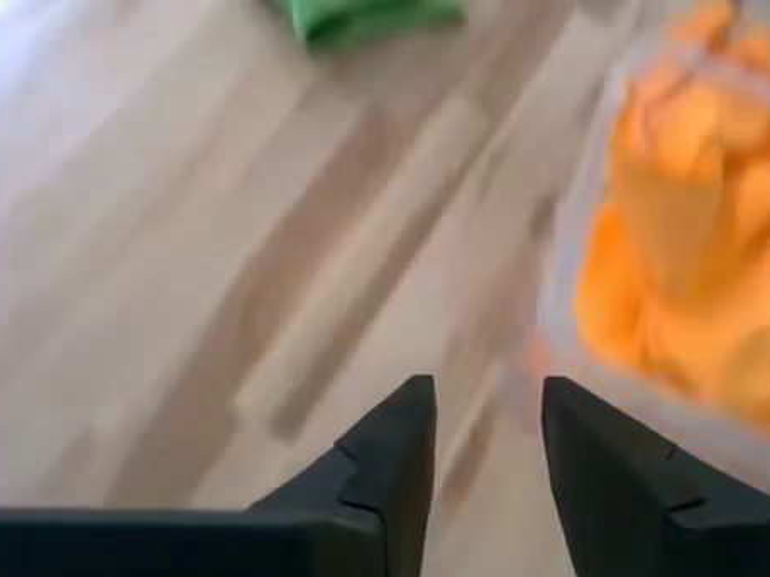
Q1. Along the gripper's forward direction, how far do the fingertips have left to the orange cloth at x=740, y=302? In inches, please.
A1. 5.2

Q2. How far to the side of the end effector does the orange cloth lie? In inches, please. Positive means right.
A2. 4.7

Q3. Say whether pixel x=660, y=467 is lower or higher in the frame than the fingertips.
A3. lower

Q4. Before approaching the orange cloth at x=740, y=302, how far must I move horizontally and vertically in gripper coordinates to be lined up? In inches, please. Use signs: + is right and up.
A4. [4.7, -1.0]

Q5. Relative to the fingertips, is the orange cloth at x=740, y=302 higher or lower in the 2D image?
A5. higher

